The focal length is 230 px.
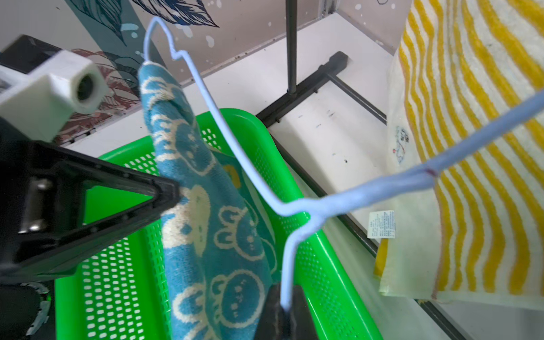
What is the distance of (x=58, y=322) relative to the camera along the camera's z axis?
0.226m

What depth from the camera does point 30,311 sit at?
0.995 feet

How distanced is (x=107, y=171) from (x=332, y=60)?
45.0cm

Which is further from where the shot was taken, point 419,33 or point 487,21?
point 419,33

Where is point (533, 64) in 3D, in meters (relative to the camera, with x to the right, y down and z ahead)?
(0.144, -0.054, 0.116)

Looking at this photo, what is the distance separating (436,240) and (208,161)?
22.3cm

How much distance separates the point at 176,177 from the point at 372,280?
0.289 meters

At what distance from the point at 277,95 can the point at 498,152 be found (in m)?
0.373

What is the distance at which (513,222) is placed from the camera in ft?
0.469

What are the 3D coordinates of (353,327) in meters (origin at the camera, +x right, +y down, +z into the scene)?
(0.082, 0.146, 0.224)

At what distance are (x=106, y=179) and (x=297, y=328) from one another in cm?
14.4

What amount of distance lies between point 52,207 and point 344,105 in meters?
0.432

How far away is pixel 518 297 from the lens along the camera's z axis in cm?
12.2

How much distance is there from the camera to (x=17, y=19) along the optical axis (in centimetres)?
35.3

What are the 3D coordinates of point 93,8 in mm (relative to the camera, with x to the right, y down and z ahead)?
(-294, -248, 388)

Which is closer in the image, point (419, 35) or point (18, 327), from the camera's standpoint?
point (419, 35)

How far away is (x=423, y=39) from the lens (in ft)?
0.812

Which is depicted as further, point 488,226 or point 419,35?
point 419,35

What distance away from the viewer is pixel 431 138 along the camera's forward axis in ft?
0.708

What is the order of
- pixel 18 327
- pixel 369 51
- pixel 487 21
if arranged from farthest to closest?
pixel 369 51 → pixel 18 327 → pixel 487 21

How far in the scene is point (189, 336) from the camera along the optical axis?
128 millimetres

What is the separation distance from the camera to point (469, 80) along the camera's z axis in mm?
158

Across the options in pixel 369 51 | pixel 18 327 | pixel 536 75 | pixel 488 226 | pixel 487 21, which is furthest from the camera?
pixel 369 51
